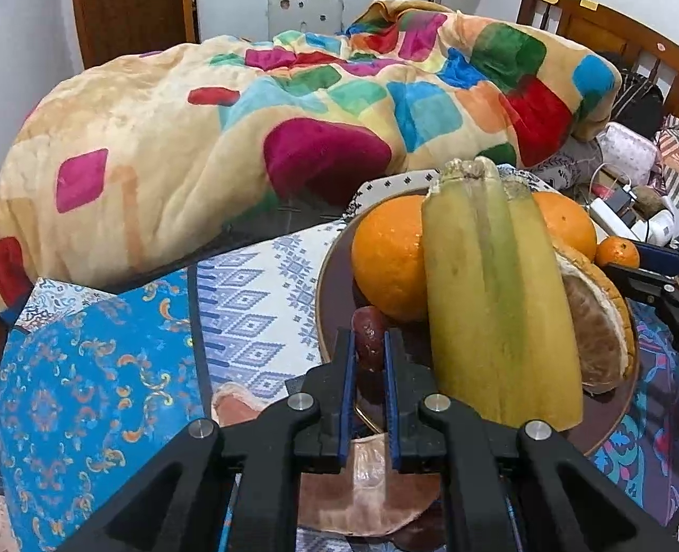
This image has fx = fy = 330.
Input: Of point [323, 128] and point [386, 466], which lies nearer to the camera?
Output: point [386, 466]
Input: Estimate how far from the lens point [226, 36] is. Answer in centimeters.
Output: 68.3
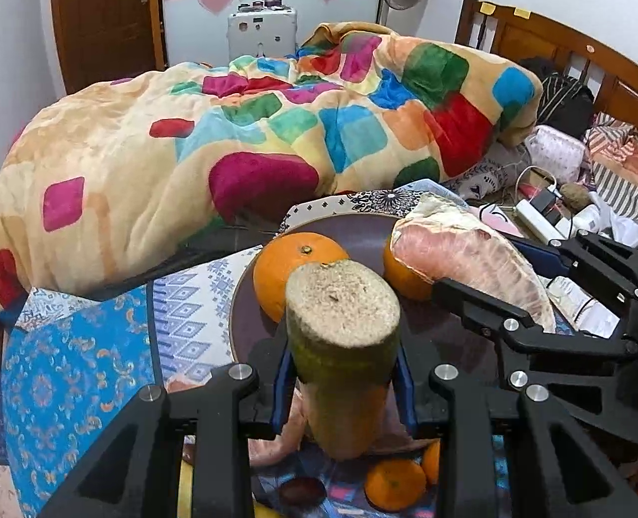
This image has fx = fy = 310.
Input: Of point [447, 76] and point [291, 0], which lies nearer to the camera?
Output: point [447, 76]
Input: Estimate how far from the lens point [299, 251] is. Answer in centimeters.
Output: 18.9
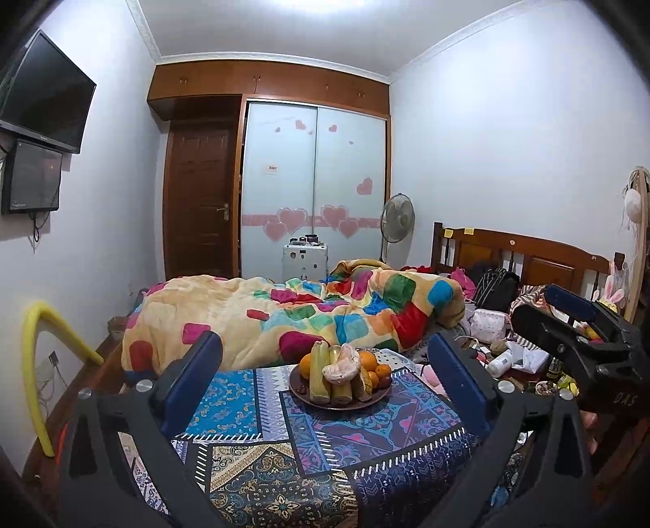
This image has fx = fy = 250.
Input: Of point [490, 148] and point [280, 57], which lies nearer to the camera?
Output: point [490, 148]
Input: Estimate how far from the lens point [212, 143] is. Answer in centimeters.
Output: 244.4
